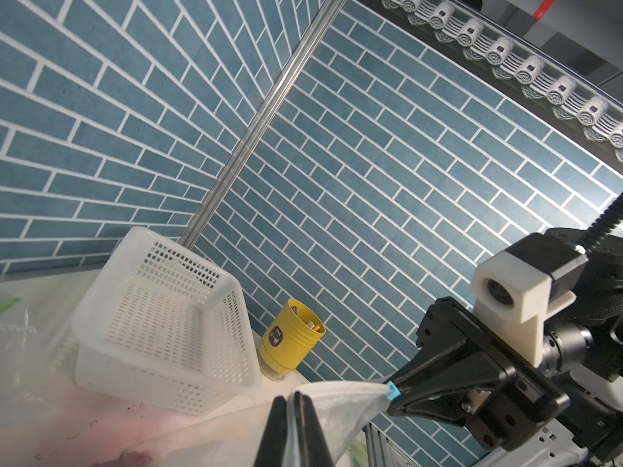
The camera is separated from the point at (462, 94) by 68.6 cm.
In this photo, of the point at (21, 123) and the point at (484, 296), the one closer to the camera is the point at (484, 296).
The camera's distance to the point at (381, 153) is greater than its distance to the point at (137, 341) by 30.0 cm.
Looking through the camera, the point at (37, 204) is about 36.4 cm away.
